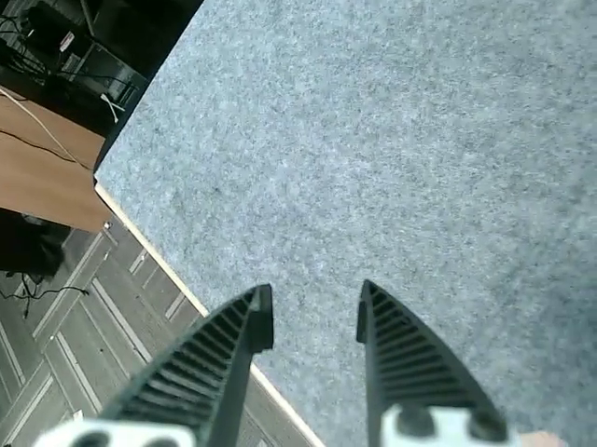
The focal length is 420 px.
For the log: distance between pixel (x=545, y=347) and pixel (x=293, y=154)? Use mm. Reply in plain English.

Around 206 mm.

For the log: distance between pixel (x=320, y=169) and pixel (x=277, y=56)? Use mm. Reply in plain English.

Around 118 mm.

For the log: distance between pixel (x=422, y=209) and pixel (x=281, y=152)? Use mm. Reply in plain English.

Around 122 mm.

Quick one: depth of pixel (x=293, y=154)? Use mm. Reply in plain English.

324 mm.

Estimate the camera's range to pixel (x=281, y=152). Use mm. Reply in plain English.

Close to 331 mm.

Check which of pixel (x=277, y=56) and pixel (x=564, y=38) is farther from the camera. Reply in plain English.

Looks like pixel (x=277, y=56).

I need to know: is pixel (x=545, y=347) nearer the camera than pixel (x=422, y=209) is?

Yes

